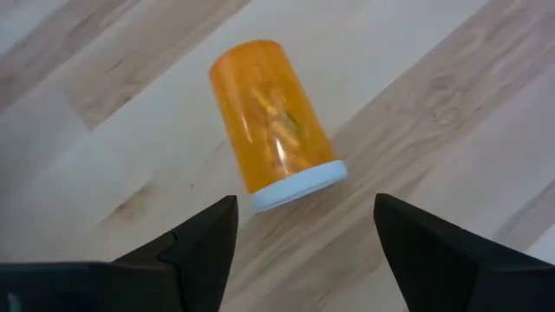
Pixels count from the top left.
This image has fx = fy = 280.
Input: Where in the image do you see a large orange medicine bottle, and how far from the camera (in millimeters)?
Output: (273, 121), 111mm
